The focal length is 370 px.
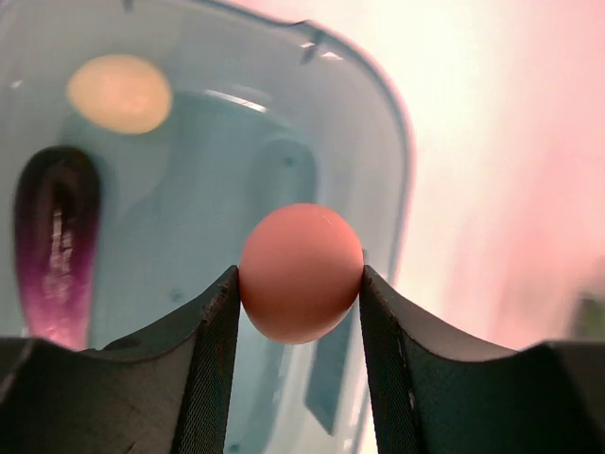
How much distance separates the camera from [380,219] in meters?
0.319

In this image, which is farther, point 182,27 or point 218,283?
point 182,27

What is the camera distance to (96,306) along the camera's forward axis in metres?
0.265

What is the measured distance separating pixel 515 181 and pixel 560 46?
0.140 meters

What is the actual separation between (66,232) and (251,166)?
0.132 metres

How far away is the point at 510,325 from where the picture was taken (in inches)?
14.47

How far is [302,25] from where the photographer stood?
288mm

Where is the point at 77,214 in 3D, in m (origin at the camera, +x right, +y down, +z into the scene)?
(-0.138, -0.009, 0.222)

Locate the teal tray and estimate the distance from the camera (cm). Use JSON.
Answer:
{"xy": [406, 189], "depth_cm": 32.4}

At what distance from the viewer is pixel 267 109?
11.26 inches

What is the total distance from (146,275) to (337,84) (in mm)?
210

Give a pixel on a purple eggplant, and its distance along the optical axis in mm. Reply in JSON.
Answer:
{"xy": [55, 236], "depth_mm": 217}

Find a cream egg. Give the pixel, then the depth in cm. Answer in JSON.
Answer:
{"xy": [118, 93], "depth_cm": 22.5}

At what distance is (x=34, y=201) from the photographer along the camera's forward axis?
0.217 meters

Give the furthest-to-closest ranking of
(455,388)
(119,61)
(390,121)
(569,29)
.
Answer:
(569,29) → (390,121) → (119,61) → (455,388)

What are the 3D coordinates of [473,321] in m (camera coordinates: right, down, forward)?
(0.162, 0.088, 0.355)

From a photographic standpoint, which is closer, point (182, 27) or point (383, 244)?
point (182, 27)

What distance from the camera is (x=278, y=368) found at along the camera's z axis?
1.003ft

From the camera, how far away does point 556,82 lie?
0.361 meters

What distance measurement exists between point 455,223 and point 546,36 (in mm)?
205
